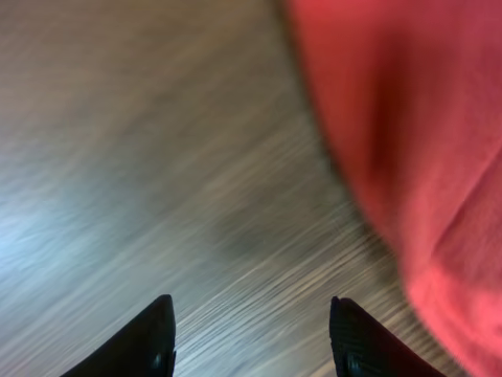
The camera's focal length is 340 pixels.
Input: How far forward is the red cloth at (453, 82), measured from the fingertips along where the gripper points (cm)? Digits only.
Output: 4.2
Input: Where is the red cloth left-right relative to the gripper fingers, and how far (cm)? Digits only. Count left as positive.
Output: -6.2
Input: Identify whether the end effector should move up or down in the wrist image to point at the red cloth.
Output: up
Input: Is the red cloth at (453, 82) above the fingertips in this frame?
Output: yes
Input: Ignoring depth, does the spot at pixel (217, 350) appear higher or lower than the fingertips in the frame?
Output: lower
